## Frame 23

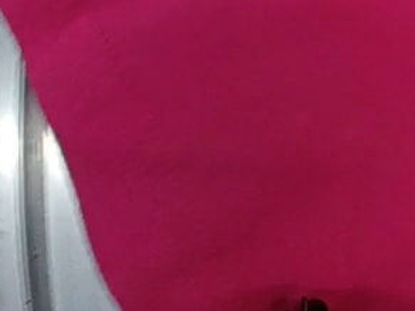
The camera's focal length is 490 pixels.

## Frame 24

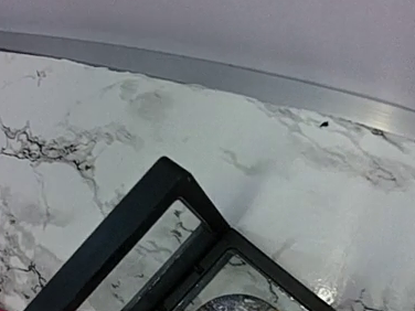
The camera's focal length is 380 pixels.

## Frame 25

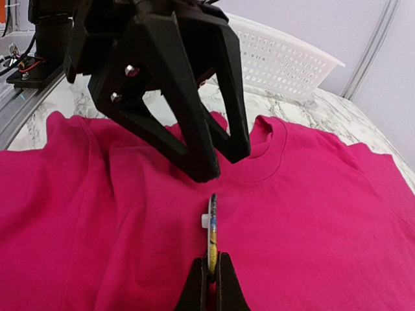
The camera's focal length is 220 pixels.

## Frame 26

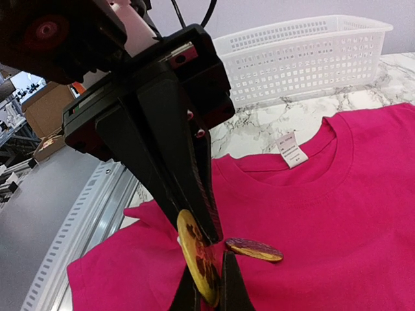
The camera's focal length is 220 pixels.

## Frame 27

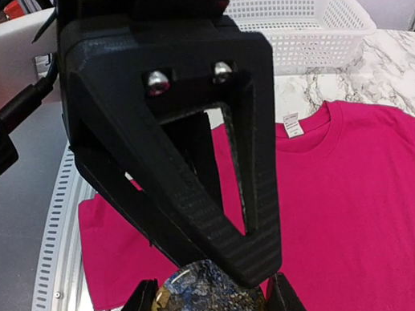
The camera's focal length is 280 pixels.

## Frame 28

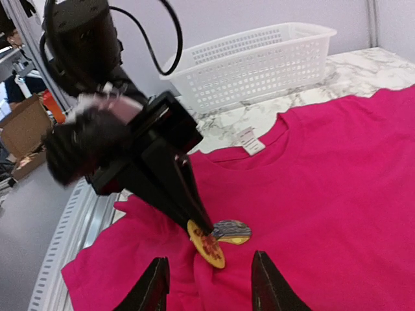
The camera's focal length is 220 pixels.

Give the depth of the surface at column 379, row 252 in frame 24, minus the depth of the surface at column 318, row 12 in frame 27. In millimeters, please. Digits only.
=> -421
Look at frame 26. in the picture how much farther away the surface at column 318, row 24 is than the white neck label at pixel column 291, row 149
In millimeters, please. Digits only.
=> 194
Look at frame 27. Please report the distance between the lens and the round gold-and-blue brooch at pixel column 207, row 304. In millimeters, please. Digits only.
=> 78
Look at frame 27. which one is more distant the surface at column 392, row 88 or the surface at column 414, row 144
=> surface at column 392, row 88
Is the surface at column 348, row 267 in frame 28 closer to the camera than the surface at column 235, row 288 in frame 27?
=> Nope.
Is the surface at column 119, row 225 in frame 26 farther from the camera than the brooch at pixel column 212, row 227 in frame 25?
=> Yep.
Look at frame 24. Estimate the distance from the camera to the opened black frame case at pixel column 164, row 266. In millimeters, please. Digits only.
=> 162
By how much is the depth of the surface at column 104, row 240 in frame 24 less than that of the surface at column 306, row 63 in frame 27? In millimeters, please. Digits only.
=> 364
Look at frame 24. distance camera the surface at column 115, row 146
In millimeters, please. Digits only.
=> 214
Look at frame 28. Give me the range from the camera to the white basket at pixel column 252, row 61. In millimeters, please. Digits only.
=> 350
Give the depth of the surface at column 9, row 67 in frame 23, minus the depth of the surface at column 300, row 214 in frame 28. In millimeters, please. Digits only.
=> -87
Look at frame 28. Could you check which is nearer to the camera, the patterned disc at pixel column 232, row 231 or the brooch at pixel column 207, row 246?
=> brooch
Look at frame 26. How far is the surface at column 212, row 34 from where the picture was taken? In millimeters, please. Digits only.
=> 512
